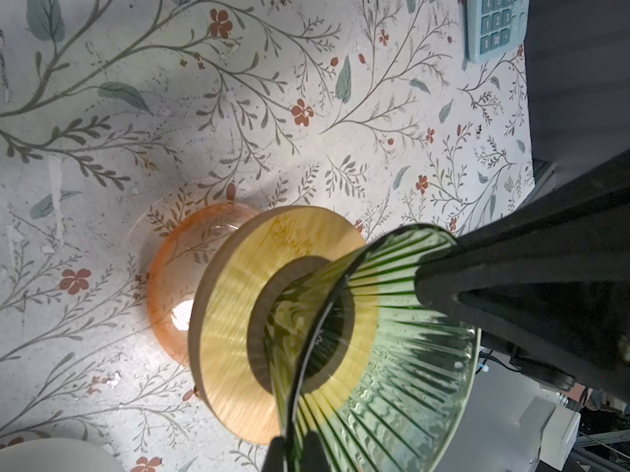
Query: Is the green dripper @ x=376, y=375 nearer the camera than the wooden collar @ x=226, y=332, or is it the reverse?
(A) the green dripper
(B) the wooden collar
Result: B
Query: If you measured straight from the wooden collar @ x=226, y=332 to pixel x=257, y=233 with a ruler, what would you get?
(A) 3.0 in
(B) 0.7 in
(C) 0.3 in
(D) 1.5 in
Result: D
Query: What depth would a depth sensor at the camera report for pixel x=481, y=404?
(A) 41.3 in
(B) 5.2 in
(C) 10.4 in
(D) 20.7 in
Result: D
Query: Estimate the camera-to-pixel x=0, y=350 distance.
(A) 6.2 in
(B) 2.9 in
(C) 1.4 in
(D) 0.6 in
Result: A
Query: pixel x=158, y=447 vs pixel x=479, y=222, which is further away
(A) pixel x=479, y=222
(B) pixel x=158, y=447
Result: A
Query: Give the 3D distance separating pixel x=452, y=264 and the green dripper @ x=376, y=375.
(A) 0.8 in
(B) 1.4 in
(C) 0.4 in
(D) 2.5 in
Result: D
